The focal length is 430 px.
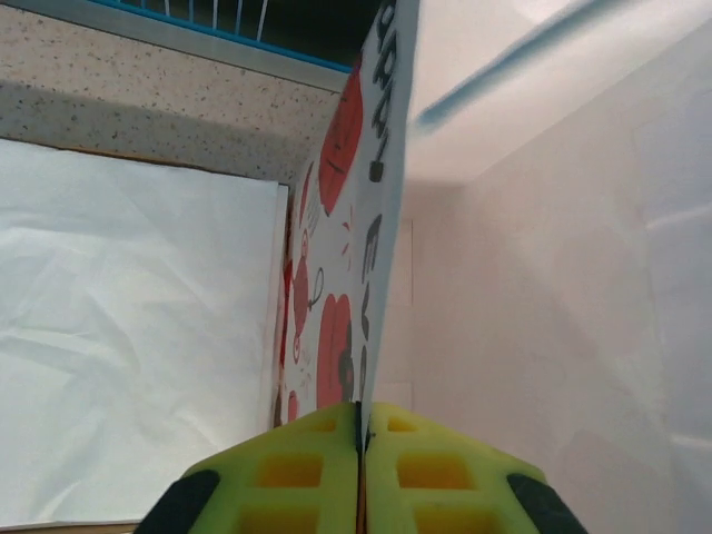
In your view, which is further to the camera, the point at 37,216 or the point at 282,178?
the point at 282,178

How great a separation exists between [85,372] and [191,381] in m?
0.056

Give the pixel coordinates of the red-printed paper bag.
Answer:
[334,278]

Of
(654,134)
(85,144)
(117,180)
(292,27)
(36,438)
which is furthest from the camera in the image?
(292,27)

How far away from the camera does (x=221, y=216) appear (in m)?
0.273

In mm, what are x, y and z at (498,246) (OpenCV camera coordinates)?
(81, -11, 245)

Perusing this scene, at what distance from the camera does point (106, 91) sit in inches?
12.56

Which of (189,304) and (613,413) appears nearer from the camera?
(613,413)

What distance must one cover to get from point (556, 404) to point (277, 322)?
6.48 inches

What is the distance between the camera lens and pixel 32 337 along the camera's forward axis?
23.0cm

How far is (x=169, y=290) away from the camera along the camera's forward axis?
0.256m

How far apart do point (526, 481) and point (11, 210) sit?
28.4cm

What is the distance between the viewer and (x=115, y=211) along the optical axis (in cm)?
25.3

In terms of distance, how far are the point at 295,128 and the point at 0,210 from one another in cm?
21.2

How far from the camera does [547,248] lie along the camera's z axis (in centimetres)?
21.4

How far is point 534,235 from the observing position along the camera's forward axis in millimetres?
222

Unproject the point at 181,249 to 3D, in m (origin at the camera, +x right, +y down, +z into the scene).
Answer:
(-0.106, -0.010, 0.262)

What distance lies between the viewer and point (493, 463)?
6.4 cm
